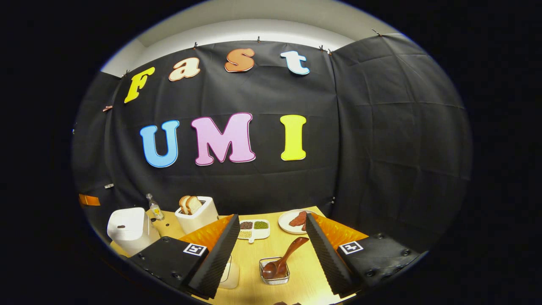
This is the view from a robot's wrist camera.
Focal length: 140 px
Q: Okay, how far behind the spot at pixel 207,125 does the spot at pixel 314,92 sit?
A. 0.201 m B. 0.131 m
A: B. 0.131 m
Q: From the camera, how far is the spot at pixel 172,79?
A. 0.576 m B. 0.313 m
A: A. 0.576 m
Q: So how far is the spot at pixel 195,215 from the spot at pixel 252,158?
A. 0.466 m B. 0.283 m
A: A. 0.466 m
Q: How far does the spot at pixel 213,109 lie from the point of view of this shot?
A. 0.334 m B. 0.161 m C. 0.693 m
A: C. 0.693 m
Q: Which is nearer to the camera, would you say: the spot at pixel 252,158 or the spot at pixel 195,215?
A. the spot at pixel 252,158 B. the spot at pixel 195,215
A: B. the spot at pixel 195,215
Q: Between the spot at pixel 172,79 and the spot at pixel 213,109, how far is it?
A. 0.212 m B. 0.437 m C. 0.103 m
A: B. 0.437 m
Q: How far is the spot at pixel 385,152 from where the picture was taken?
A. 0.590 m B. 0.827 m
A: A. 0.590 m
